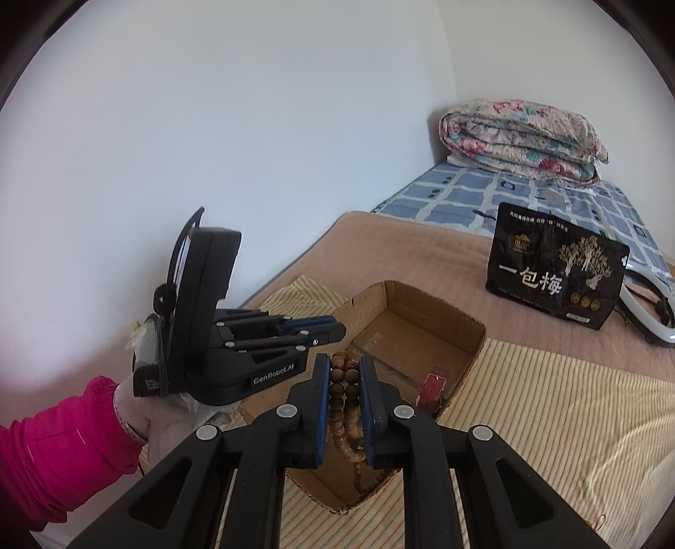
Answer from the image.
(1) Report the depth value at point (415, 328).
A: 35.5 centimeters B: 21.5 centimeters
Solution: A
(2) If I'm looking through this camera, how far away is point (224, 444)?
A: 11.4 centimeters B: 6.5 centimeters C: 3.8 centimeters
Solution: B
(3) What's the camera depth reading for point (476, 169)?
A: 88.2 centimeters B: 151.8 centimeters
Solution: A
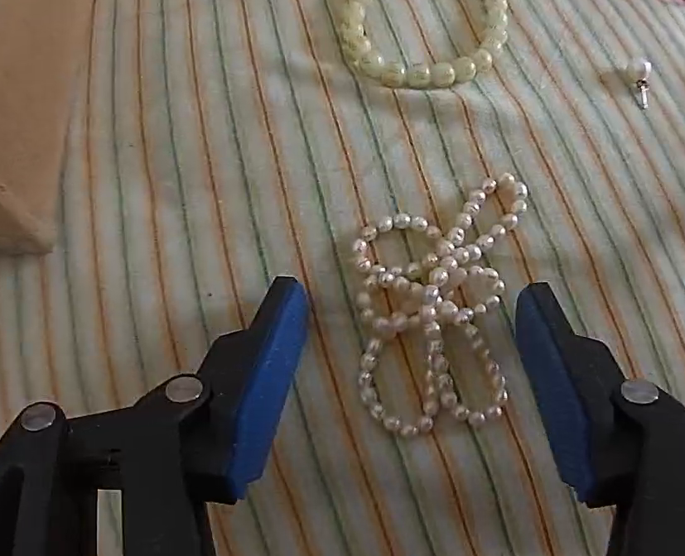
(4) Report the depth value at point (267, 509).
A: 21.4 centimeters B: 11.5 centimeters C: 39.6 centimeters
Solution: B
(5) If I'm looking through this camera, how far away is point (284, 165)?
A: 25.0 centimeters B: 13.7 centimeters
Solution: B
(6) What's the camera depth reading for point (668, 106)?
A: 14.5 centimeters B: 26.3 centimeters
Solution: A
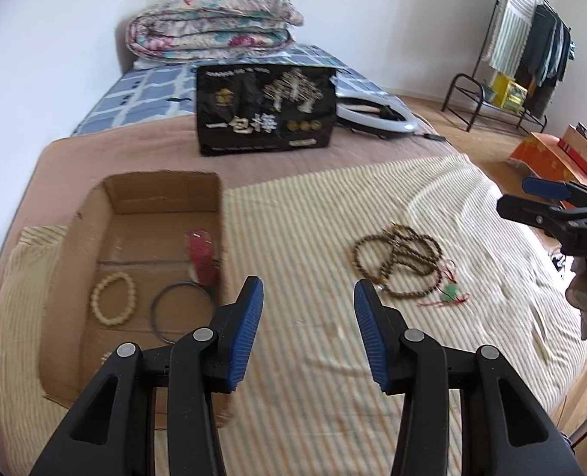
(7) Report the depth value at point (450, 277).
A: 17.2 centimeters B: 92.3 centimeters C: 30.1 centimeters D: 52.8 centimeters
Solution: C
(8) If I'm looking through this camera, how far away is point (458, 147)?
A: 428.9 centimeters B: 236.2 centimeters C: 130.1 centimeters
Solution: C
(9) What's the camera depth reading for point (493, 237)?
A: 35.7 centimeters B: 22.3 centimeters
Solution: A
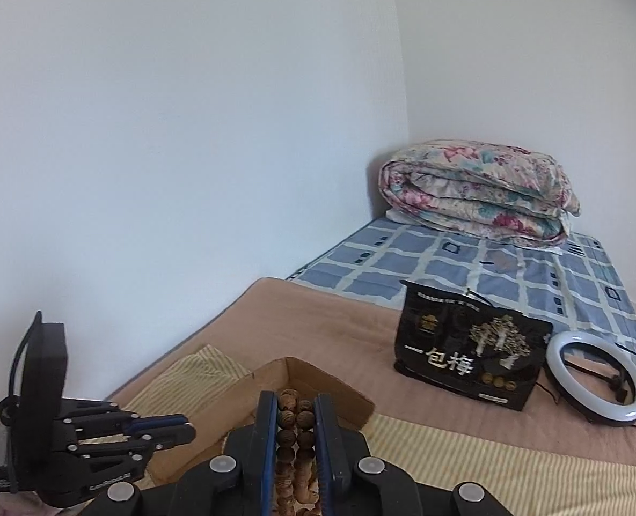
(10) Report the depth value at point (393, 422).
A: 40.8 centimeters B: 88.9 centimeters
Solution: A
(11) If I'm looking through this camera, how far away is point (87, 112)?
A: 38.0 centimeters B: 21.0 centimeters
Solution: A
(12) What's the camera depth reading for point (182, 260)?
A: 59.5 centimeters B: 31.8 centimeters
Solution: A
